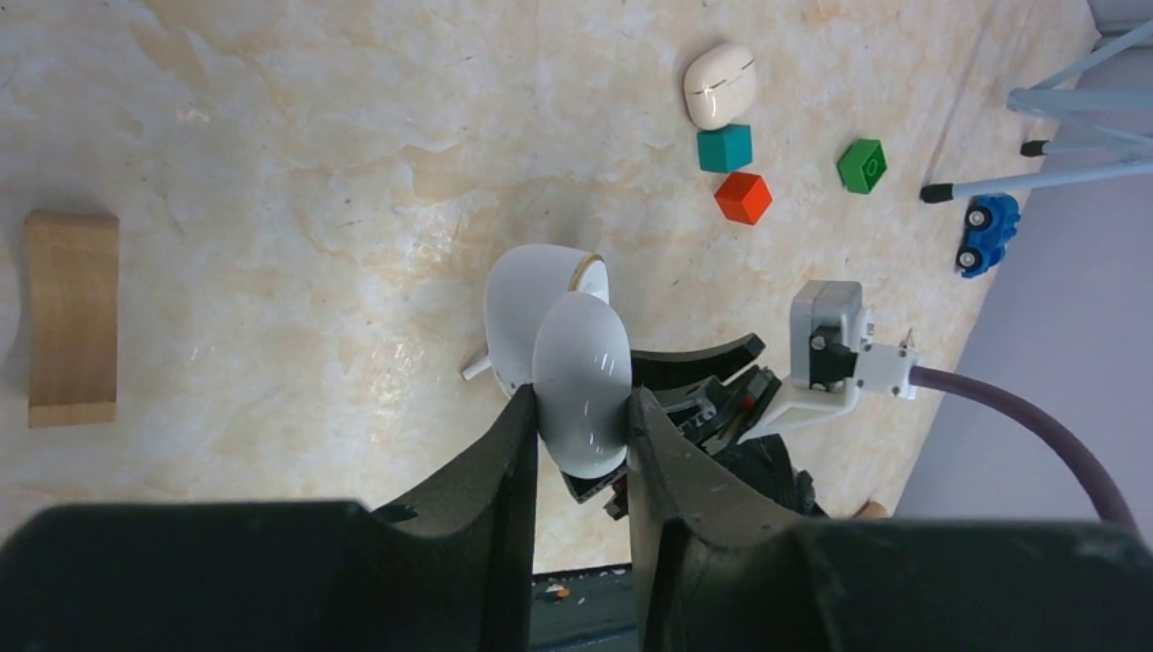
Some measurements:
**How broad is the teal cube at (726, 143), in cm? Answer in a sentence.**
From the image, the width of the teal cube at (726, 143) is estimated at 3.3 cm.

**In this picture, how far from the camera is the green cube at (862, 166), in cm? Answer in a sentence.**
The distance between the lens and the green cube at (862, 166) is 47.7 cm.

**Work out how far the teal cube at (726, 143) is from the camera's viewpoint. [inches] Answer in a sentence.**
Seen from the camera, the teal cube at (726, 143) lies at a depth of 14.6 in.

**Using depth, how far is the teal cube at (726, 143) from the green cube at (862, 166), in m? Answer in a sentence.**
The teal cube at (726, 143) and the green cube at (862, 166) are 0.173 m apart.

